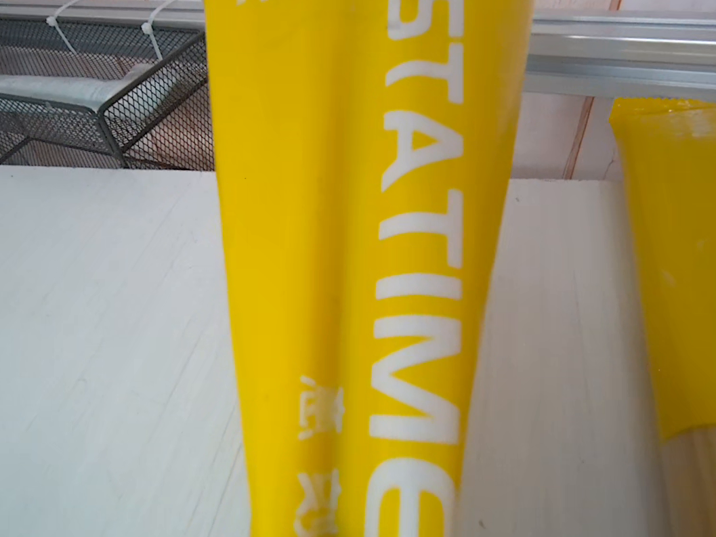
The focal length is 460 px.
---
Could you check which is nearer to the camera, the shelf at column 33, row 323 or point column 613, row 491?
point column 613, row 491

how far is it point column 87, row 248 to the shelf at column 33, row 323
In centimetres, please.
4.7

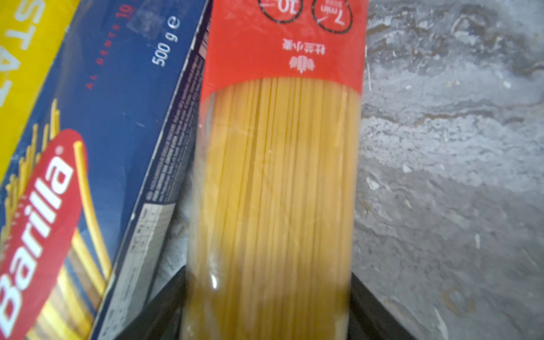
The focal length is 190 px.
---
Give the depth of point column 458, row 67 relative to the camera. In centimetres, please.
10.6

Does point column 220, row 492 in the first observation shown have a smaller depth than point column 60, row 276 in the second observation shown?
No.

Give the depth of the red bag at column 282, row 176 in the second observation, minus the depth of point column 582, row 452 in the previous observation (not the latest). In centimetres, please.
-7.1

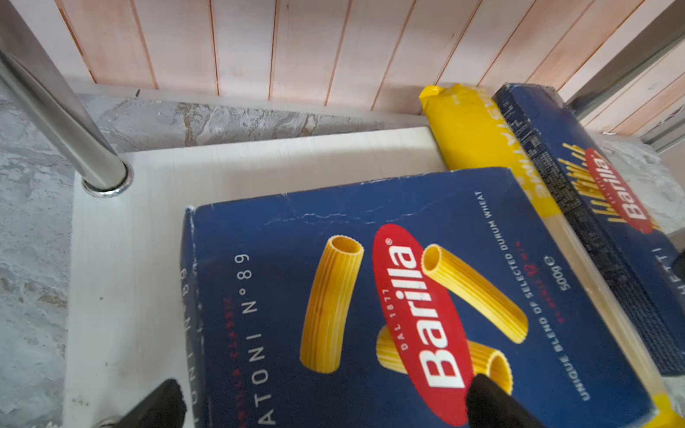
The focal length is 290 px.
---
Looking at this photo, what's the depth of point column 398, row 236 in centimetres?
15.7

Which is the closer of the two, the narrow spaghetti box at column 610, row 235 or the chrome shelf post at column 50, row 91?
chrome shelf post

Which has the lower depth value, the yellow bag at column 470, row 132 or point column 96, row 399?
point column 96, row 399

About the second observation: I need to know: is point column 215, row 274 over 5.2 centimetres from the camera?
Yes.

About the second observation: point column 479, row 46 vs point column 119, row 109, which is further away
point column 479, row 46

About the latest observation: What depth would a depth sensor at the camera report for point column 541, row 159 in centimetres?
29.7

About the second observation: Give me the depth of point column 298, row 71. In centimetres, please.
7.3

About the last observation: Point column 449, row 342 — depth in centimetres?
13.6

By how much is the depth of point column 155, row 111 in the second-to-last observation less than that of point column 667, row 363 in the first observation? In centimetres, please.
5.9

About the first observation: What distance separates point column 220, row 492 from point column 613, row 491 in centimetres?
12.0

